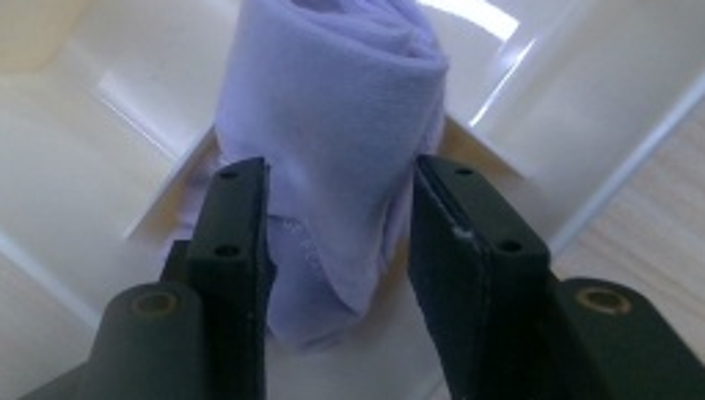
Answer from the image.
1. What's the straight distance from the point near 1,153 over to point 28,313?
8.6 cm
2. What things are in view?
Purple cloth, black gripper fingers, glossy white container, light wood-grain surface
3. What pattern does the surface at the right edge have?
It has a light wood-grain pattern.
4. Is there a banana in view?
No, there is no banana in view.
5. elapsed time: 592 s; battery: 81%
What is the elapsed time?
592 s
